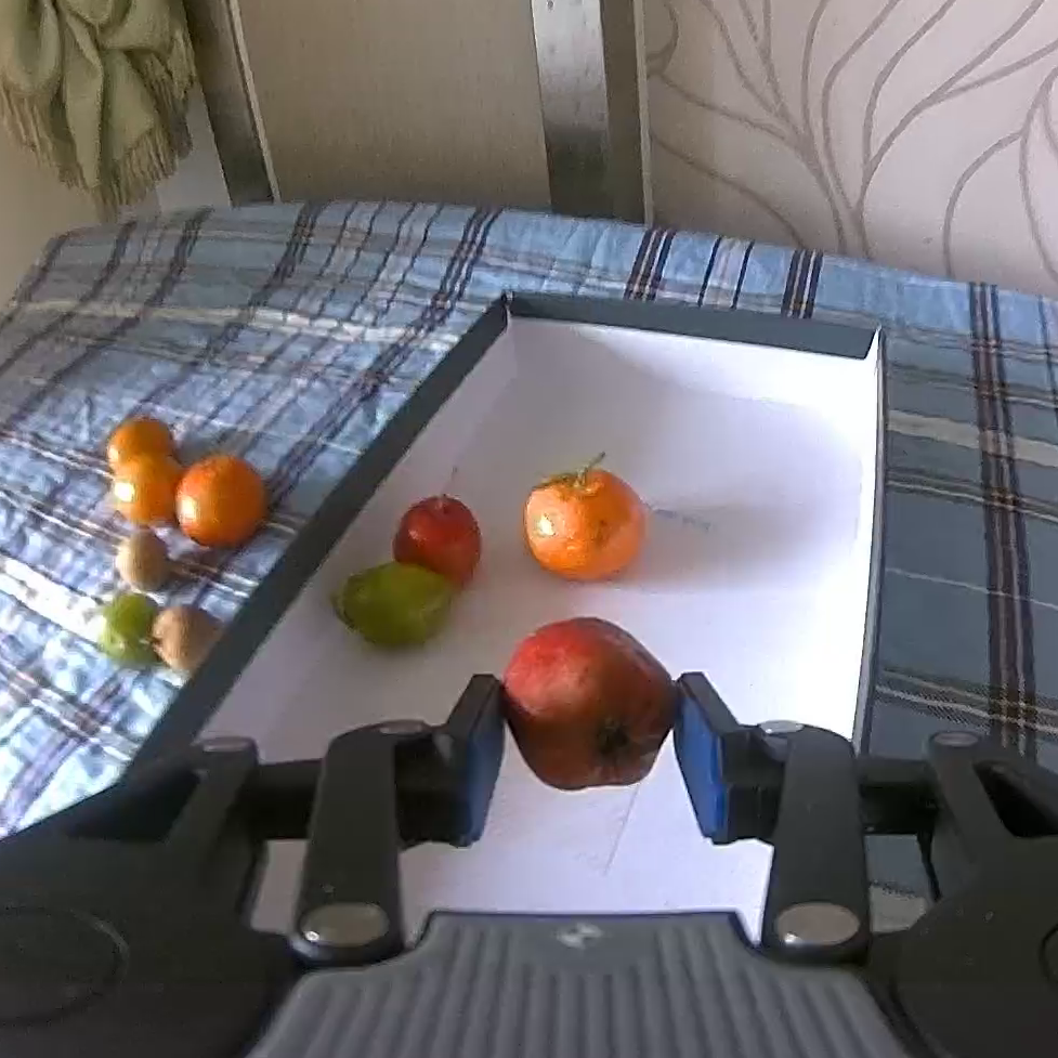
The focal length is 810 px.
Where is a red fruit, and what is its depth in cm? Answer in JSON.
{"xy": [591, 708], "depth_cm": 13.1}
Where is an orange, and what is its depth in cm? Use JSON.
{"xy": [219, 503], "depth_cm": 29.3}
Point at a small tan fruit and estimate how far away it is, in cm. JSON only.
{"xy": [140, 561], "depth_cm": 28.1}
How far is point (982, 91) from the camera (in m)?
0.439
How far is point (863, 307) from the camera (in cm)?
40.1
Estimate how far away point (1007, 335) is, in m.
0.370
